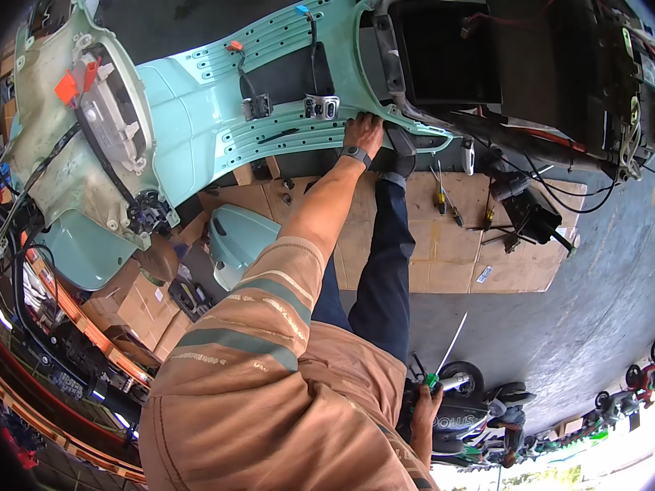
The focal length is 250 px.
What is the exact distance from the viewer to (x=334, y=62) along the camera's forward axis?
0.417 m

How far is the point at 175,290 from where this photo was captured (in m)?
2.035

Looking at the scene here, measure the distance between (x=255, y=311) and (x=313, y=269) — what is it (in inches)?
3.59

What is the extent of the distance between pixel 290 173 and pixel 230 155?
489 mm

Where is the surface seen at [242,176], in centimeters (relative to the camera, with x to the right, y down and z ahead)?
(-40.4, -32.4, 111.5)

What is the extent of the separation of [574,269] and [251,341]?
1.741 metres

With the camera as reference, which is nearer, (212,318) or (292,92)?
(212,318)

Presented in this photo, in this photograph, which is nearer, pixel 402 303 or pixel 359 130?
pixel 359 130

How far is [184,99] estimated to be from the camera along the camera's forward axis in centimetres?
46.2

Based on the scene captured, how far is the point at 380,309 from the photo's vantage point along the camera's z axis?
0.587 m

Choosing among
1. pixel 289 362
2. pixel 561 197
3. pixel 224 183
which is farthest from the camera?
pixel 224 183

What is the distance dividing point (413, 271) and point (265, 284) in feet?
3.955

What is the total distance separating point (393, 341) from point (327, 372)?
0.643 feet

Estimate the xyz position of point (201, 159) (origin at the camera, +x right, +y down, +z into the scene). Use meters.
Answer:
(-0.336, -0.227, 0.584)

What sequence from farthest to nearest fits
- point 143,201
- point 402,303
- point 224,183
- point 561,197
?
point 224,183, point 561,197, point 402,303, point 143,201

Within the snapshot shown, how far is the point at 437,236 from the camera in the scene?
1.139 m

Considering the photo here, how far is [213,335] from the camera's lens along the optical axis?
0.160m

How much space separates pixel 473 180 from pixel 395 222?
474 millimetres

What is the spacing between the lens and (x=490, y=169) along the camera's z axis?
80.9cm

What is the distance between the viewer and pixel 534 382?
198.6cm

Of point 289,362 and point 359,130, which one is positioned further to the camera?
point 359,130

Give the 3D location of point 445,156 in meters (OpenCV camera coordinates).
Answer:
(0.475, -0.362, 0.899)

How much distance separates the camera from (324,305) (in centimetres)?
51.2
